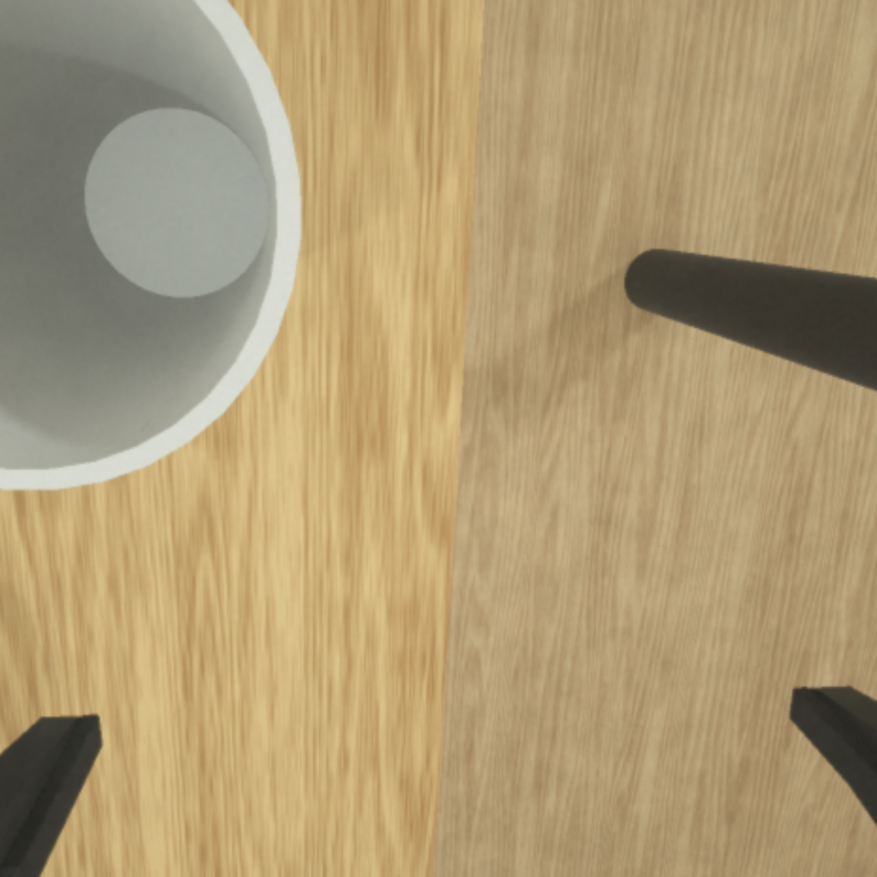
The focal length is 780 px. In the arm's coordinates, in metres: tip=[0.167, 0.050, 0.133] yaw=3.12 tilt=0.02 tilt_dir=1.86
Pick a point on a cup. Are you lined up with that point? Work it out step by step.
Cup: at (25, 219)
Where the gripper would land: (388, 415)
Gap right in the picture ≈ -0.081 m
Gap up in the picture ≈ 0.056 m
Picture right, in the arm's axes = (cos(yaw), sin(yaw)) = (cos(3.12), sin(3.12)) = (-1.000, 0.022)
Picture up, in the arm's axes = (-sin(yaw), cos(yaw)) = (-0.022, -1.000)
Move = gap right × picture right + gap up × picture up = -0.081 × (-1.000, 0.022) + 0.056 × (-0.022, -1.000) = (0.080, -0.058) m
New position = tip + move = (0.167, 0.050) + (0.080, -0.058) = (0.247, -0.008) m
Length of the move = √(0.080² + (-0.058)²) = 0.099 m
Lined up (within 0.02 m)? 0.099 ≥ 0.02, so no
